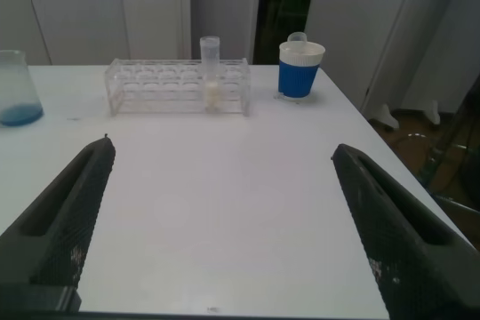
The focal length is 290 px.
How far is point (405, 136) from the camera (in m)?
1.64
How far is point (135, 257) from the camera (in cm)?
28.5
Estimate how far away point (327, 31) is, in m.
1.44
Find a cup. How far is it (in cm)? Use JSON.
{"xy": [301, 53], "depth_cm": 50.2}
